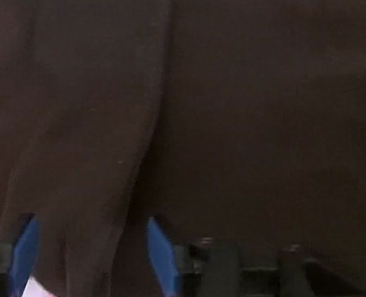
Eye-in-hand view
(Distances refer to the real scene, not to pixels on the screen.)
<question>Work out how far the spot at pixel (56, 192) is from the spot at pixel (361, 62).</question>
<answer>14.9cm</answer>
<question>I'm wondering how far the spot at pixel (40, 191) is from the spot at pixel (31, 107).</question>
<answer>4.9cm</answer>
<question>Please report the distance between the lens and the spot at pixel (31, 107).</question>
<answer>21.0cm</answer>
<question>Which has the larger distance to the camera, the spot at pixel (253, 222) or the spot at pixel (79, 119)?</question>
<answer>The spot at pixel (79, 119)</answer>
